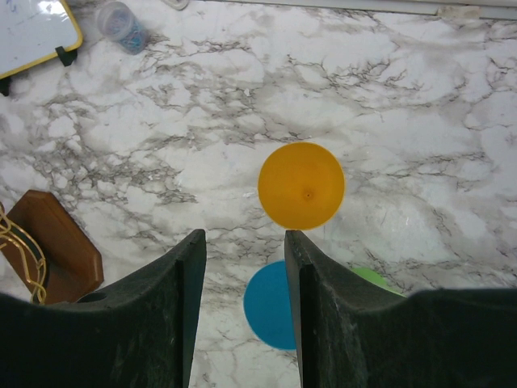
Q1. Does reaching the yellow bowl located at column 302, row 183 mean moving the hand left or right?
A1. The yellow bowl? right.

